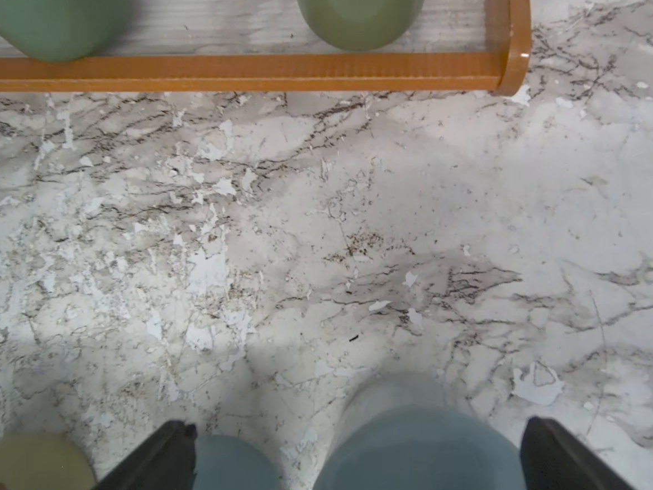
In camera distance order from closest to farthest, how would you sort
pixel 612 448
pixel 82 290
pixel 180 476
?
pixel 180 476 < pixel 612 448 < pixel 82 290

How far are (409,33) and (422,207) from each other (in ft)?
0.33

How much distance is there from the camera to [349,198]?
22.0 centimetres

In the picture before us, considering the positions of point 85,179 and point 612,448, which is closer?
point 612,448

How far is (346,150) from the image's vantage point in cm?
22.4

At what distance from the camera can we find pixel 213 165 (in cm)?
23.3

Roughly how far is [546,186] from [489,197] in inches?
1.29

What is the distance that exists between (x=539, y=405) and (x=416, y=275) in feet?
0.29

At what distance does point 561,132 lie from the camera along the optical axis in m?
0.21

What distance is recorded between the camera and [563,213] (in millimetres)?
203

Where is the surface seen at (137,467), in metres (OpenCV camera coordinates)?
(-0.039, 0.043, 0.082)

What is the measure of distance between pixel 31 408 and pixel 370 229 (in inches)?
8.41

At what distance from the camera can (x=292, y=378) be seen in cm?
20.8

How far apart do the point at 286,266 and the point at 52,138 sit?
174 millimetres

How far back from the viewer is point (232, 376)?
0.21 metres

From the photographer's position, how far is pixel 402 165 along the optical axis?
21.9 cm

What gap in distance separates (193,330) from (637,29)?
0.31 m

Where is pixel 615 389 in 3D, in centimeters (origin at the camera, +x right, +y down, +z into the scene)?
(14.9, 6.9, 18.7)

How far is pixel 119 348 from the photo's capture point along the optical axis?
8.80 inches

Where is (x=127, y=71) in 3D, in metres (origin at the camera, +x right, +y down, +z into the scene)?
(-0.115, -0.094, 0.223)

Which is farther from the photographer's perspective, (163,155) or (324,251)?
(163,155)

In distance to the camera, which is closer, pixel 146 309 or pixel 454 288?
pixel 454 288

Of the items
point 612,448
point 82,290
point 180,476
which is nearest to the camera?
point 180,476
